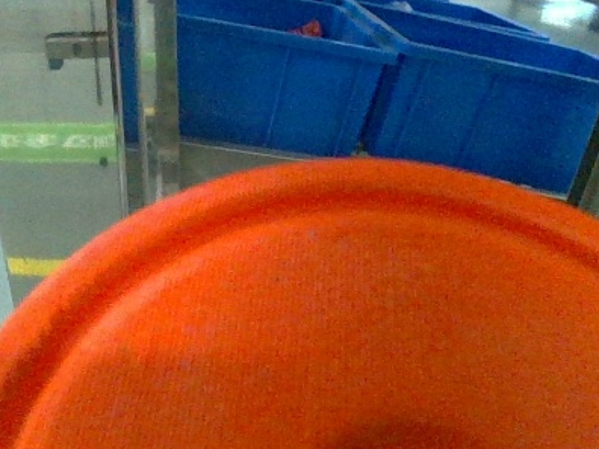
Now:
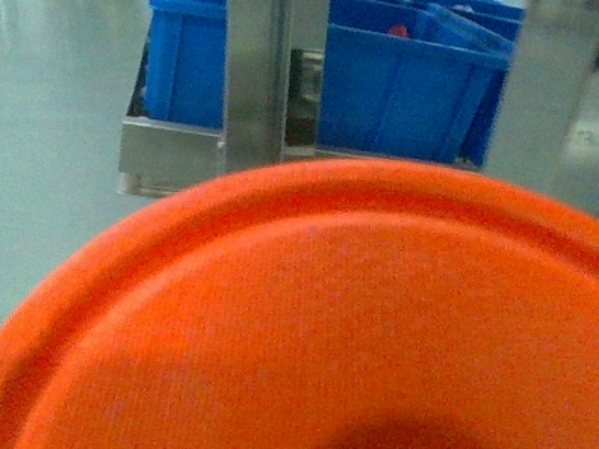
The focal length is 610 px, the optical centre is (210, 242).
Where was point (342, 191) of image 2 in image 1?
on the gripper
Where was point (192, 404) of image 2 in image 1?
moved
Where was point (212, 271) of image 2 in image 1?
moved
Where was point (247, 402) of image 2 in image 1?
moved
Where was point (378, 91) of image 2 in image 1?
[267, 87]
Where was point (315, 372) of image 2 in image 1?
moved
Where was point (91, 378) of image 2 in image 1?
moved
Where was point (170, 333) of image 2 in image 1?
moved
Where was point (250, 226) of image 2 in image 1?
moved
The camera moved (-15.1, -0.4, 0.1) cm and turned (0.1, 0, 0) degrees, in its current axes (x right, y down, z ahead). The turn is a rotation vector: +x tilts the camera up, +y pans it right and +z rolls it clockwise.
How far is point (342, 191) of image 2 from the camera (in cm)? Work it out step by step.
Same point in image 1: it moves with the camera, so can't triangulate
Depth by eye ≈ 9.6 cm
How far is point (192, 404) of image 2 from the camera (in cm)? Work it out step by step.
Same point in image 1: it moved, so can't triangulate
Depth by eye ≈ 7.9 cm
